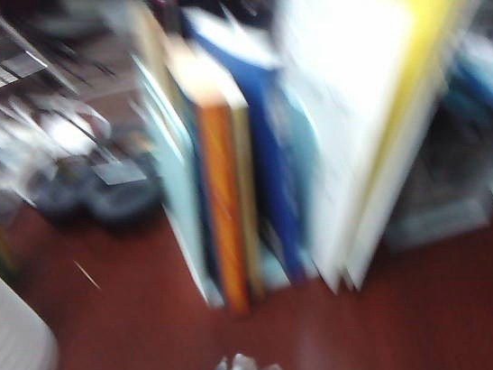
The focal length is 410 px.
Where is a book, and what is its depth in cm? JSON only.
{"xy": [199, 101], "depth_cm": 27.4}
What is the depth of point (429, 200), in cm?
48.8
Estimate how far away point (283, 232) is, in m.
0.391
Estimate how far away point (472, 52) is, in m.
0.387
